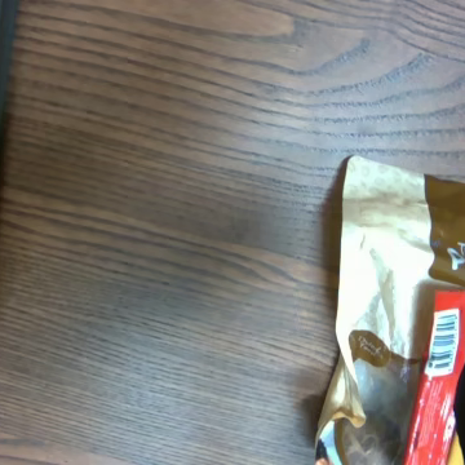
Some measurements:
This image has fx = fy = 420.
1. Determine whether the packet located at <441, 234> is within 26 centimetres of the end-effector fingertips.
yes
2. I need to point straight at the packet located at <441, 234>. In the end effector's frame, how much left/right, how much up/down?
11.6 centimetres to the right; 2.1 centimetres down
